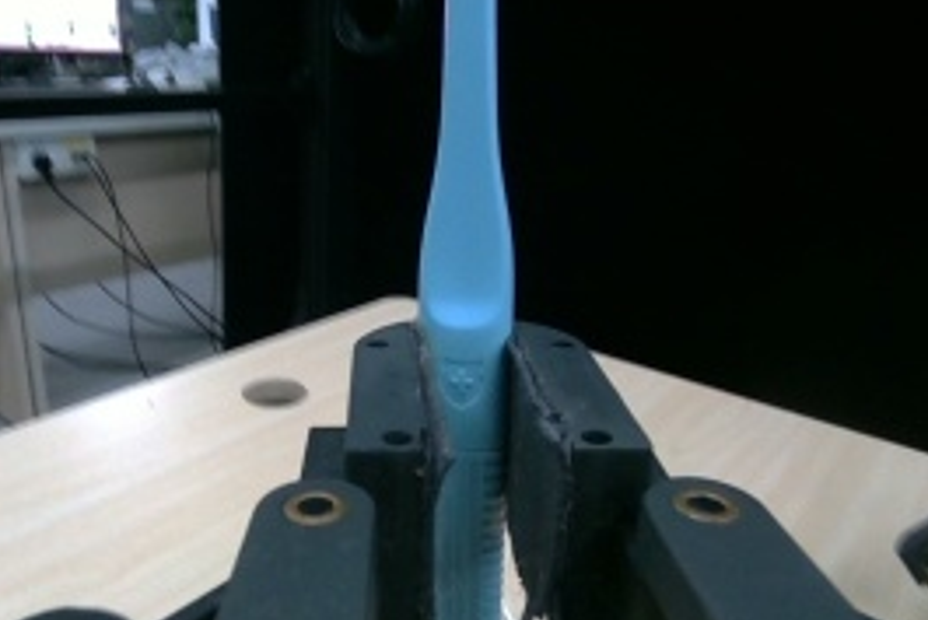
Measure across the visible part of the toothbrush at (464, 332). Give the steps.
Actual size ~ 1.1 cm
Endpoints: (421, 332), (509, 332)
Size in the image = 509 - 421 = 88 px
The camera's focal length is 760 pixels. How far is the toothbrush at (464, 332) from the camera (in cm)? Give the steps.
Distance = focal length * actual size / size in the image = 760 * 1.1 / 88 = 9.5 cm
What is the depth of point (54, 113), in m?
1.011
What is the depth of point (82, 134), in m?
1.366
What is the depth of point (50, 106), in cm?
100.6
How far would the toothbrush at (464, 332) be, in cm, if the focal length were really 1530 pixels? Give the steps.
Distance = focal length * actual size / size in the image = 1530 * 1.1 / 88 = 19.1 cm
